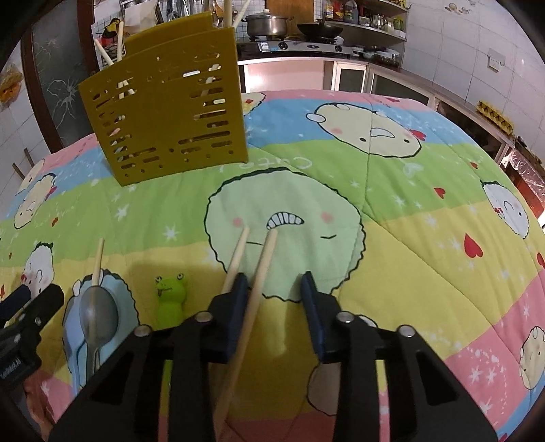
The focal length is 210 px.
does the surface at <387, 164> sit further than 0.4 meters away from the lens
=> Nope
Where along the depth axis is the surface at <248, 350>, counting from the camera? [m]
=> 0.096 meters
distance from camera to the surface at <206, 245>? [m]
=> 0.136 meters
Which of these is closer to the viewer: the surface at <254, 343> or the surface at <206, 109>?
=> The surface at <254, 343>
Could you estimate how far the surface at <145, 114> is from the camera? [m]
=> 0.141 meters
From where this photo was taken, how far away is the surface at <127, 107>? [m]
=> 0.131 meters
